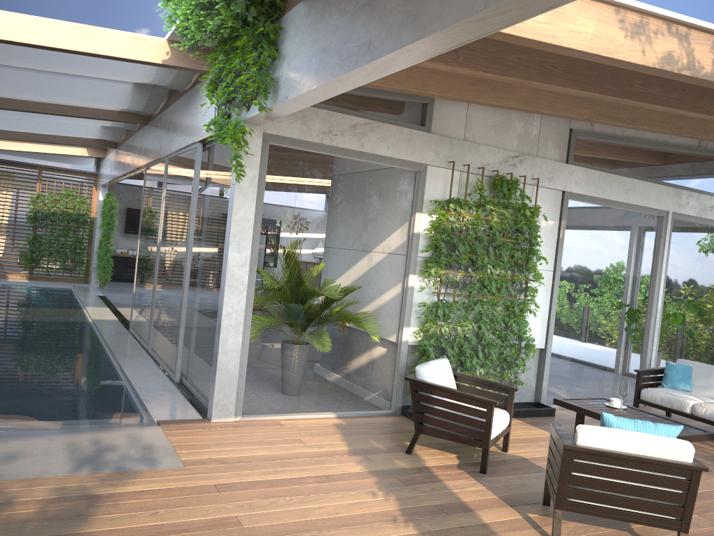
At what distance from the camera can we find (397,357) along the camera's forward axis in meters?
6.52

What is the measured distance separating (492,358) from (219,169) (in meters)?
3.58

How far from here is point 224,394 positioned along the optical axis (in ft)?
18.4

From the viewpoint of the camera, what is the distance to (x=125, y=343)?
910 cm

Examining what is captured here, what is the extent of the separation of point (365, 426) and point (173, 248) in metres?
3.39

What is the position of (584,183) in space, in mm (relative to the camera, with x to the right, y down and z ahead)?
(2776, -1033, 7541)

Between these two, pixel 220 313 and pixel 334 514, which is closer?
pixel 334 514

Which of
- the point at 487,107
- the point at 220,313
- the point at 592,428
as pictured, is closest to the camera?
the point at 592,428

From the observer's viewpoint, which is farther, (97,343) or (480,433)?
(97,343)

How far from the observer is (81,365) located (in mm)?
7642

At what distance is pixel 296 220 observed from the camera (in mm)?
5881

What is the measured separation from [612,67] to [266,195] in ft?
11.2

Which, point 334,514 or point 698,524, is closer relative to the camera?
point 334,514

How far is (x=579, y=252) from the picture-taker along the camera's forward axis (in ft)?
25.1

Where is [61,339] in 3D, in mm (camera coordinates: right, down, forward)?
(-4385, 1059, 9161)

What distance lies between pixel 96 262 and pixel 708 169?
14.0 meters

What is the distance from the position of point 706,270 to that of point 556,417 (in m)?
3.60

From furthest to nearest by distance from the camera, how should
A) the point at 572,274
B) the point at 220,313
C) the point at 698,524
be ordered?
1. the point at 572,274
2. the point at 220,313
3. the point at 698,524

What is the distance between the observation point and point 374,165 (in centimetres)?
623

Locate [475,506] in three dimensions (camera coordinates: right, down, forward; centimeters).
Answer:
(82, 165, 428)

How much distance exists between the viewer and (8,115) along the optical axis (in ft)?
34.6

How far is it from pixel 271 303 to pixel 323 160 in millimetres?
1462

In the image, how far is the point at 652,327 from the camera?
8.34 m
